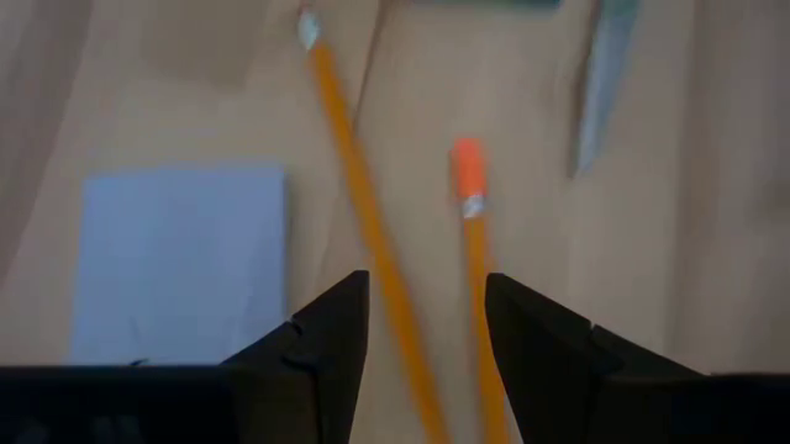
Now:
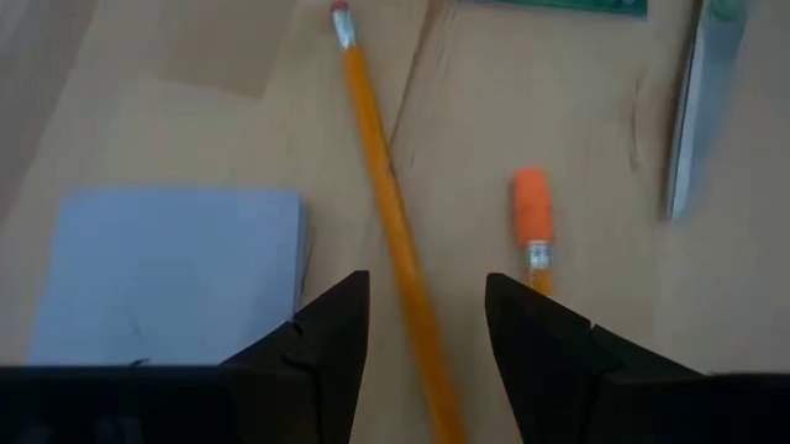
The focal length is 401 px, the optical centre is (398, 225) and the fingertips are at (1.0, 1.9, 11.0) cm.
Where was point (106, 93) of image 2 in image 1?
[111, 85]
